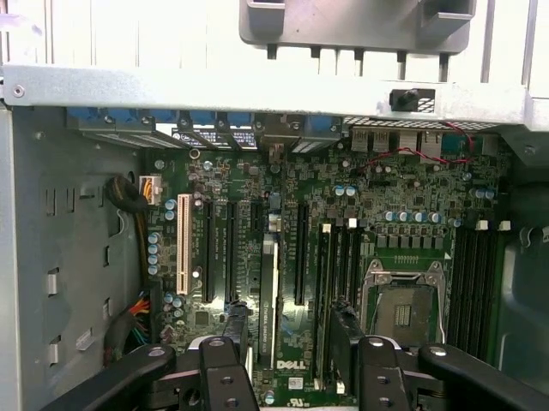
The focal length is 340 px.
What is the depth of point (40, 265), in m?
0.168
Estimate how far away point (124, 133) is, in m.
0.188
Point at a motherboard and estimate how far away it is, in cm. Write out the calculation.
Position in the image: (355, 220)
Endpoints: (156, 281), (462, 259)
Span in pixels = √((462 - 156)² + (281 - 259)²) = 307 px
Real span ≈ 27.4 cm
Depth = focal length · real span / span in pixels = 340 · 27.4 / 307 = 30.3 cm
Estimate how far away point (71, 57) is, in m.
0.305
